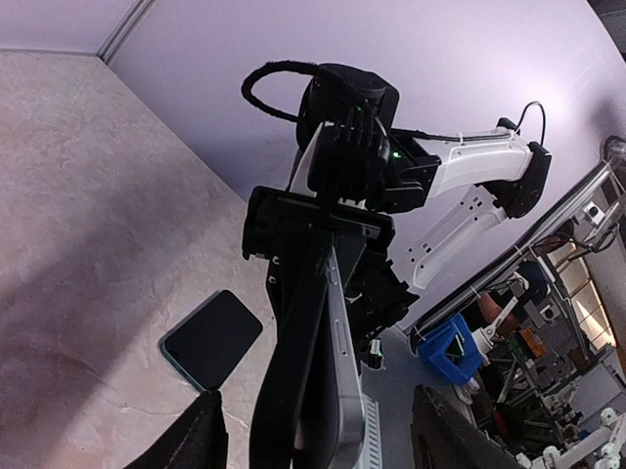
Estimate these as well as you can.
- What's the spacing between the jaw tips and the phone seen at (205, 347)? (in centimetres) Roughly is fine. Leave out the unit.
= 27
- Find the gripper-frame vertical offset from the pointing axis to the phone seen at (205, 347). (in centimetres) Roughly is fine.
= down 16
